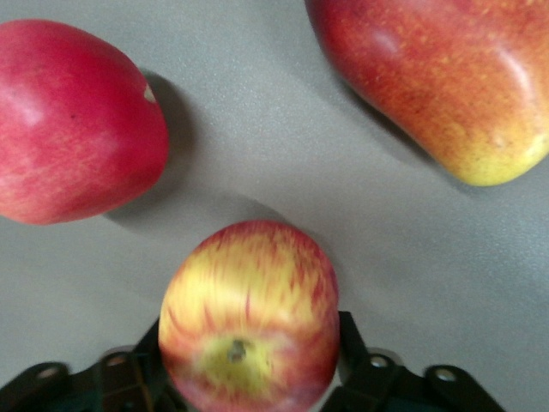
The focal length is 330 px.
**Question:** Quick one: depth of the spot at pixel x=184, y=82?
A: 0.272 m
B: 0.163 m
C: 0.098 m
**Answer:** B

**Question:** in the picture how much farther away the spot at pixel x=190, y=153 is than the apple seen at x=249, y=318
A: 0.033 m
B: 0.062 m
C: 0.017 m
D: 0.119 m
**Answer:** B

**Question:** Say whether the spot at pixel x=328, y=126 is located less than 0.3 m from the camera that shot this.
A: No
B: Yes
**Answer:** B

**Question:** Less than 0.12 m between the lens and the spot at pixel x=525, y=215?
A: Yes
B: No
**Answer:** B

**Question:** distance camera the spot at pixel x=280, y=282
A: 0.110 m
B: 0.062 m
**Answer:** A

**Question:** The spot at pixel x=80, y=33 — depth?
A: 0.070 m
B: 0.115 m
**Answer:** B

